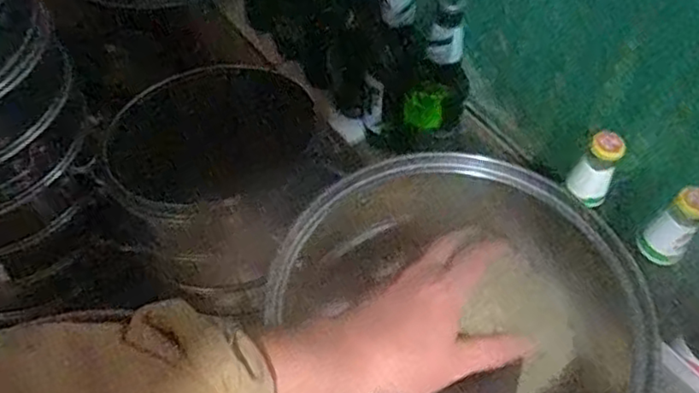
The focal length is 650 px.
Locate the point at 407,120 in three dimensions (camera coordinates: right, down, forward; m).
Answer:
(0.071, -0.093, 0.789)

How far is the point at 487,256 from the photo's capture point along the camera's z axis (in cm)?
48.2

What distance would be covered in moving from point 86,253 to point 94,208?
0.180 ft

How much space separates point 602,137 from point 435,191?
166 millimetres

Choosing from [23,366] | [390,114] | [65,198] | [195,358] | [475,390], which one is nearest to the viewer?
[23,366]

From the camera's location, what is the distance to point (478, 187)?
64.1 cm

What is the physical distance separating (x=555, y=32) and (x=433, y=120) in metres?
0.174

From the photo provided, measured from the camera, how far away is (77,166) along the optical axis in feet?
2.201

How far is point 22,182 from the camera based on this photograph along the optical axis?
0.625 meters

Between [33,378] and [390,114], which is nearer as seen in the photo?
[33,378]

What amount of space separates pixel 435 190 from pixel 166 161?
0.311 meters

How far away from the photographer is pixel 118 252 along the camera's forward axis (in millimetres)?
727

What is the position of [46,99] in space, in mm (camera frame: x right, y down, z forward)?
(-289, -93, 616)

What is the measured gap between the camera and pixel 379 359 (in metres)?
0.414

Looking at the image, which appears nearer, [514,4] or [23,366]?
[23,366]

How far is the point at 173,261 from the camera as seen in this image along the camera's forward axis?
2.478ft

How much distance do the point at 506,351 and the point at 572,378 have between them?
18.1 cm

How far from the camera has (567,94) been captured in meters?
0.693

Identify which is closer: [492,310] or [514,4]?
[492,310]

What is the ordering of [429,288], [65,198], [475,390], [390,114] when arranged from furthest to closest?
[390,114]
[65,198]
[475,390]
[429,288]

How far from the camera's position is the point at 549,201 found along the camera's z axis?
58.1 centimetres

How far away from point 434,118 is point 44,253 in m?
0.466

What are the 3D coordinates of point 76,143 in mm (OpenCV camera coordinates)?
(-280, -54, 662)
